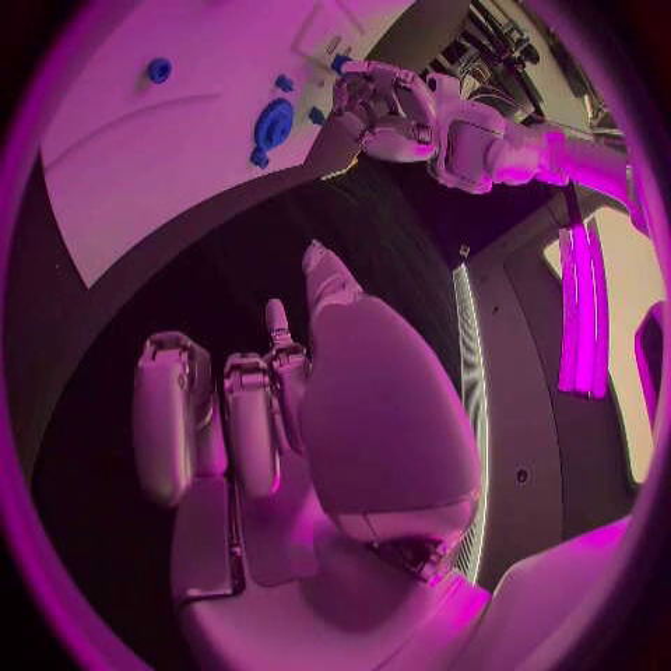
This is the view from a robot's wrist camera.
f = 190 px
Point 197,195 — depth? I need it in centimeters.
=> 16.6 centimeters.
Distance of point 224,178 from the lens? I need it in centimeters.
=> 18.7 centimeters.
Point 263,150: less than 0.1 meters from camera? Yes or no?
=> No.
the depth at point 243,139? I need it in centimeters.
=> 16.4 centimeters.
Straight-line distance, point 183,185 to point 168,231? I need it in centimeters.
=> 5.6 centimeters.
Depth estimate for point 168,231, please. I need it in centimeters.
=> 16.5 centimeters.
